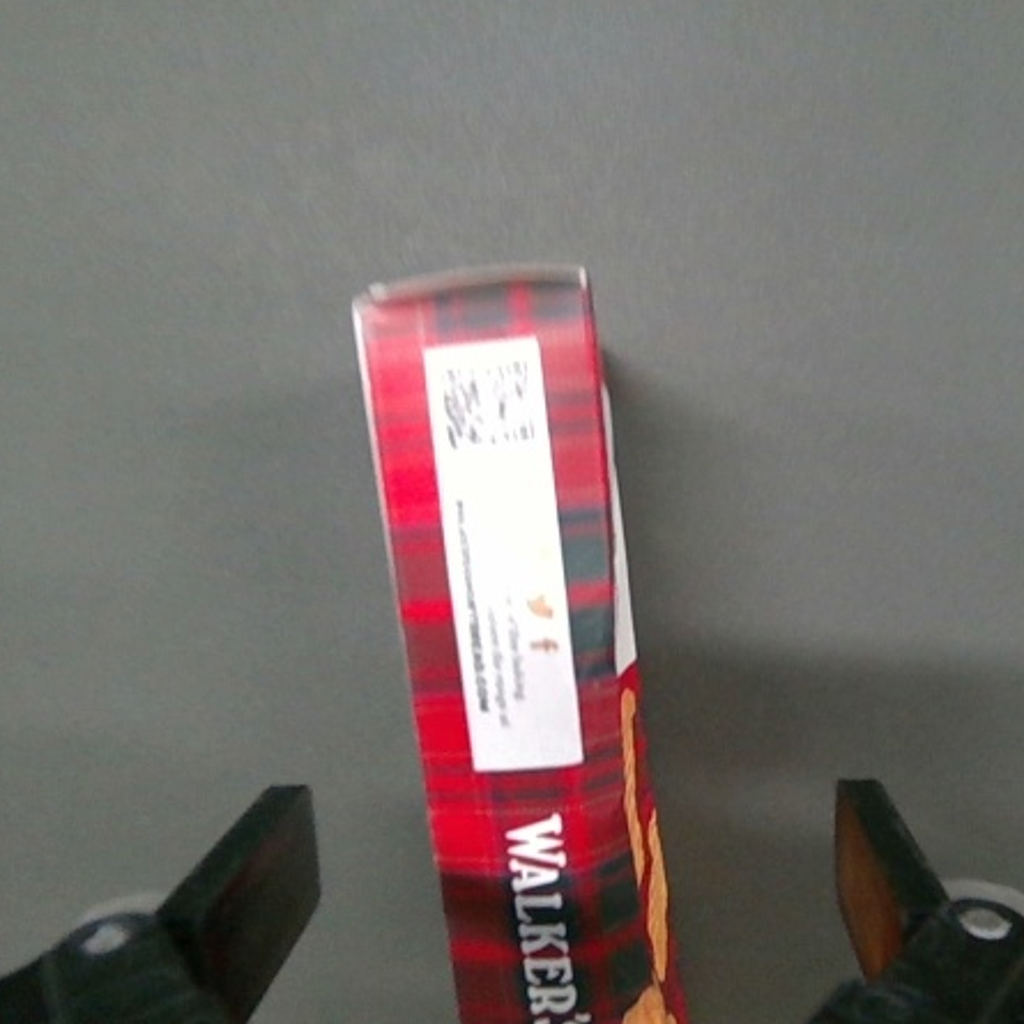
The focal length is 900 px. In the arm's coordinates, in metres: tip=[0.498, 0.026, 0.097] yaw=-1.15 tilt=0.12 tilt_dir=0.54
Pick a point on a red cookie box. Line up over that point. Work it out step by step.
Red cookie box: at (507, 654)
Where the gripper would land: (568, 787)
Error right in the image ≈ -0.010 m
Error up in the image ≈ 0.026 m
Image right, in the arm's axes = (cos(yaw), sin(yaw)) = (cos(-1.15), sin(-1.15)) = (0.408, -0.913)
Image up, in the arm's axes = (-sin(yaw), cos(yaw)) = (0.913, 0.408)
Move = error right * image right + error up * image up = -0.010 * (0.408, -0.913) + 0.026 * (0.913, 0.408) = (0.020, 0.020) m
Goal = tip + move = (0.498, 0.026) + (0.020, 0.020) = (0.518, 0.046) m
Distance to move = sqrt(0.020^2 + 0.020^2) = 0.028 m
Lined up before the move (within 0.02 m)? 0.028 >= 0.02, so no
